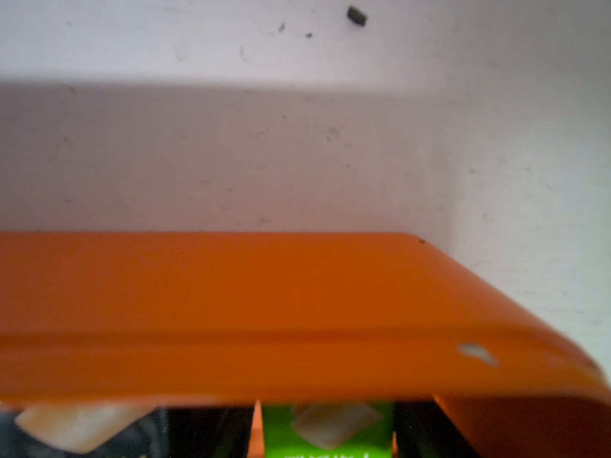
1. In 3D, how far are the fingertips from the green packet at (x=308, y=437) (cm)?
2.5 cm
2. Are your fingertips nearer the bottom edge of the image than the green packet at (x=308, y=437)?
no
